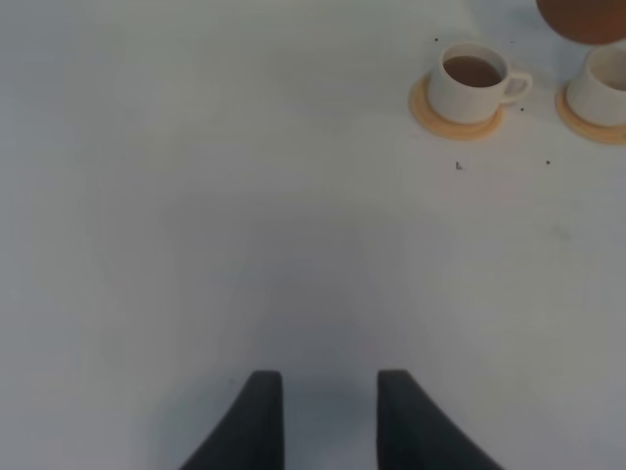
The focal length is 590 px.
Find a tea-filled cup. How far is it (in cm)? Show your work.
Pixel: (469, 80)
Edges: (460, 123), (496, 51)
Span in the image = sqrt((496 - 460)^2 + (123 - 51)^2) = 80 px
Physical span: about 5.9 cm
Depth = focal length * physical span / span in the image = 590 * 5.9 / 80 = 43.5 cm
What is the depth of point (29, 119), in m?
0.454
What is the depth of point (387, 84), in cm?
49.4
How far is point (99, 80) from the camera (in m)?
0.479
